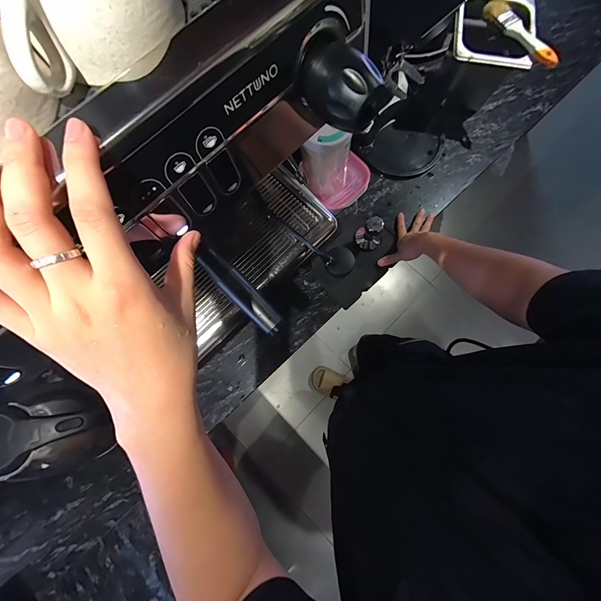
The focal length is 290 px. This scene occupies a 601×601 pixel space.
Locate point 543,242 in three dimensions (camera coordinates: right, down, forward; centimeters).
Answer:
(123.1, -29.6, 145.6)

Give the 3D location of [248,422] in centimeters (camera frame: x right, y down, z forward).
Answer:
(-24.4, 57.6, 135.6)

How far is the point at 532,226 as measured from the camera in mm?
1456

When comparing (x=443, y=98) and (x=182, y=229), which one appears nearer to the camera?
(x=182, y=229)

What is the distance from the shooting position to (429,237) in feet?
1.73

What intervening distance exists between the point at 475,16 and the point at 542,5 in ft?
1.39

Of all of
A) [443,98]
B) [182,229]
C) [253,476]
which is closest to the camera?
[182,229]

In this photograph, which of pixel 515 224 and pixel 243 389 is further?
pixel 515 224

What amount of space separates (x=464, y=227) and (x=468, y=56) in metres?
1.09

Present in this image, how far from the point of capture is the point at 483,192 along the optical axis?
145.7 cm

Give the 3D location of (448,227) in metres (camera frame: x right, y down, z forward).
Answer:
(0.797, -0.392, 1.549)

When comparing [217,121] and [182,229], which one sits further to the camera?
[182,229]

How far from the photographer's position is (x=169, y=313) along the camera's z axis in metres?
0.17

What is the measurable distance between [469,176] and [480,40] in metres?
0.29

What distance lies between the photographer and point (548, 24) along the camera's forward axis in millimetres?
838

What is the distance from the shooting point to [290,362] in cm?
142.3

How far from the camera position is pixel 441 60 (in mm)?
725

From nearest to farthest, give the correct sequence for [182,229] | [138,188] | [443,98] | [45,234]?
1. [45,234]
2. [138,188]
3. [182,229]
4. [443,98]

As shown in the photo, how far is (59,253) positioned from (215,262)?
0.670 ft

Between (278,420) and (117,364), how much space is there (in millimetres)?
1338

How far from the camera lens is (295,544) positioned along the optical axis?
4.233ft

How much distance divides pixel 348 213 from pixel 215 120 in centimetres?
54.3

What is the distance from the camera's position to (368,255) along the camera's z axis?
2.127ft
